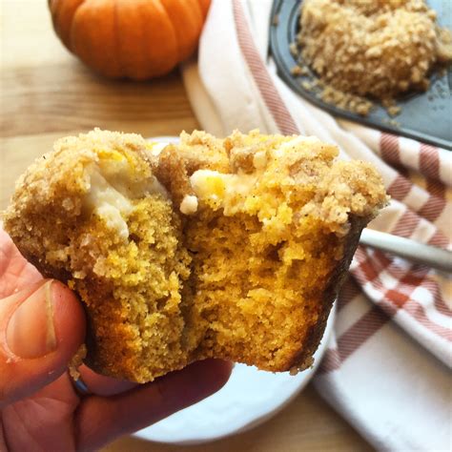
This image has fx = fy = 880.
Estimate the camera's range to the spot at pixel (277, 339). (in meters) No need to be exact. about 0.32 meters
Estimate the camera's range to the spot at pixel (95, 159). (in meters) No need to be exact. about 0.30 meters
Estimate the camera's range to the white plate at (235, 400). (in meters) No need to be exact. about 0.44 meters
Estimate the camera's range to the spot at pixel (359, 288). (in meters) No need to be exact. about 0.46 meters
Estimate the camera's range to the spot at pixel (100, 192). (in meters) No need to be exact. about 0.30 meters
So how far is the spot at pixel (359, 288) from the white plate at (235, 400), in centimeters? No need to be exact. about 9 centimeters
